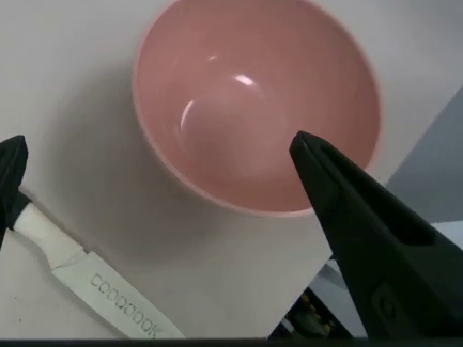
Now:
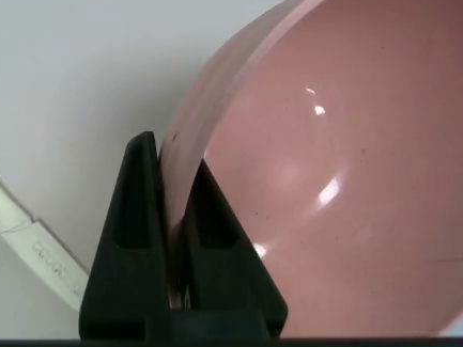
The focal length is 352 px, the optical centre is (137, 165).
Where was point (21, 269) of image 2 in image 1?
[80, 308]
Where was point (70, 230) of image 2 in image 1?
[129, 256]
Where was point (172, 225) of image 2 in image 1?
on the gripper
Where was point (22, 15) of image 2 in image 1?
[41, 7]
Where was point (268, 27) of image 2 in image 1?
moved
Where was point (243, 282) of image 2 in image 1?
on the gripper
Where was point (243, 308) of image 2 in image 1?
on the gripper
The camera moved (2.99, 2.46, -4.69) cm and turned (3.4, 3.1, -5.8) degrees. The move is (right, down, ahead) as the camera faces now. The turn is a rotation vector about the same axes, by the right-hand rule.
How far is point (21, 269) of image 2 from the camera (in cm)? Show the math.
Same point in image 1: (80, 308)
Lens distortion: small
With the camera's turn undone = (80, 308) rotated by (-3.4, -3.1, 5.8) degrees = (43, 327)
Disparity in y = 327 - 269 = 58 px
Pixels from centre = 327 - 165 = 162 px
Depth = (focal length * move down - pixels from centre * move ahead) / disparity = (352 * 2.46 - 162 * (-4.69)) / 58 = (865.92 - (-759.78)) / 58 = 1625.7 / 58 = 28.0 cm
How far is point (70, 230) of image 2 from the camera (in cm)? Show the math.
Same point in image 1: (129, 256)
Lens distortion: small
With the camera's turn undone = (129, 256) rotated by (-3.4, -3.1, 5.8) degrees = (99, 277)
Disparity in y = 277 - 230 = 47 px
Pixels from centre = 277 - 165 = 112 px
Depth = (focal length * move down - pixels from centre * move ahead) / disparity = (352 * 2.46 - 112 * (-4.69)) / 47 = (865.92 - (-525.28)) / 47 = 1391.2 / 47 = 29.6 cm
